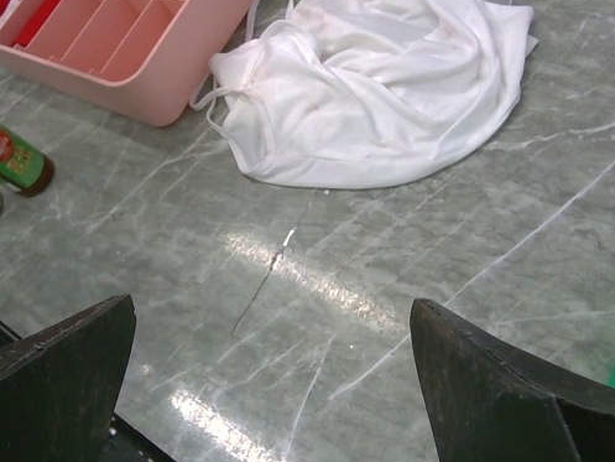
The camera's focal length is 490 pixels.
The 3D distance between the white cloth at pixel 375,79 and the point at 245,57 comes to 13.4cm.
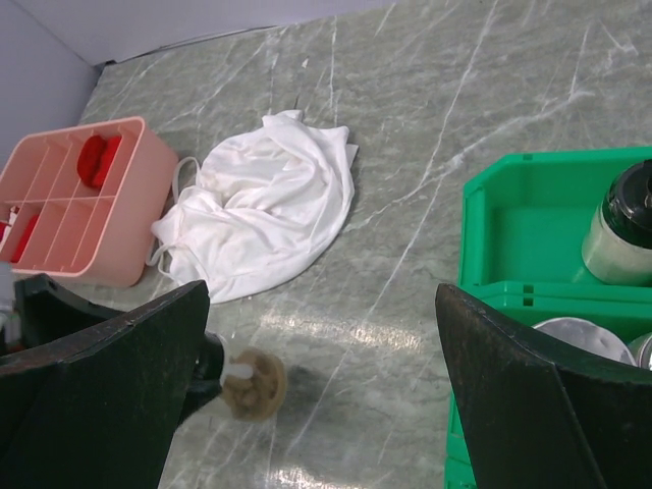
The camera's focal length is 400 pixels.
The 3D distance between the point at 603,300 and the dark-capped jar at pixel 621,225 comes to 5.1cm.
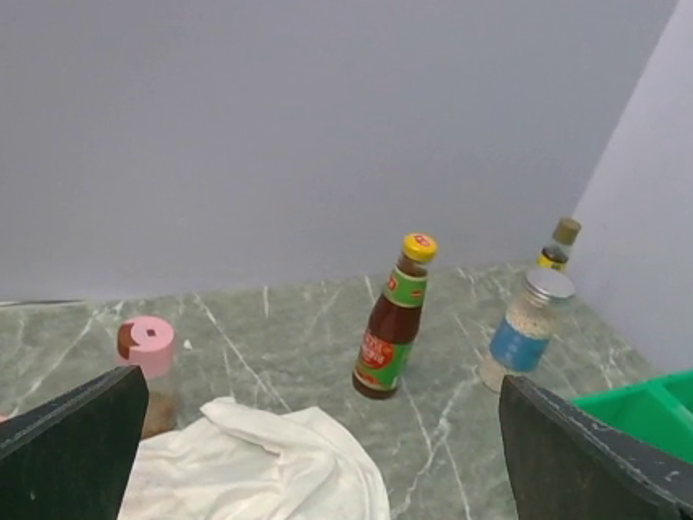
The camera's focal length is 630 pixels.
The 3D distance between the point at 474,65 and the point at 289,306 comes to 36.4cm.
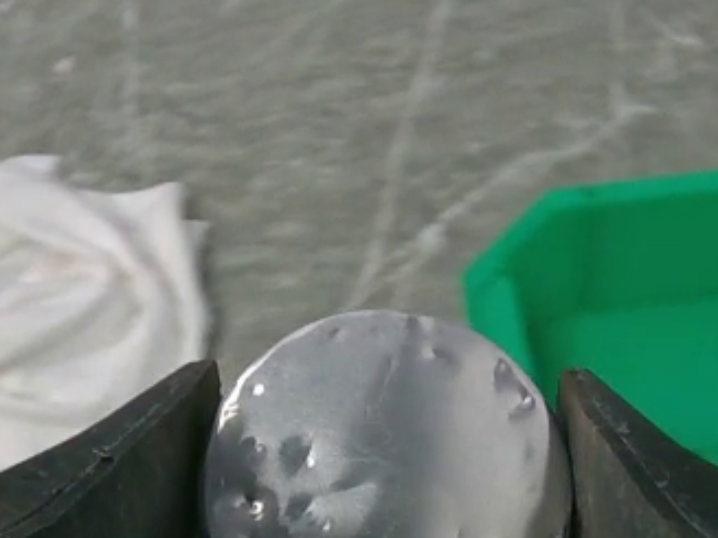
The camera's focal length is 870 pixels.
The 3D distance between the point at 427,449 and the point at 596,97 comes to 39.8cm.
